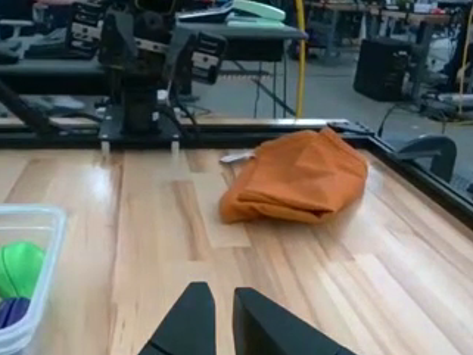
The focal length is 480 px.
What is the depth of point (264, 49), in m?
1.02
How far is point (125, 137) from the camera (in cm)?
73.3
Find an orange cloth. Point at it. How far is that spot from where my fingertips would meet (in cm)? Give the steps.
Where the fingertips would meet: pixel (214, 306), depth ≈ 10.9 cm
Orange cloth: pixel (301, 178), depth ≈ 58.1 cm
Forward = object depth - fingertip depth = 58.1 - 10.9 = 47.2 cm
Right of the fingertips ≈ 15.1 cm
Down from the fingertips ≈ -7.4 cm
Straight-line distance = √(forward² + right² + down²) = √(47.2² + 15.1² + (-7.4)²) = 50.1 cm
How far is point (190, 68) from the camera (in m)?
0.57
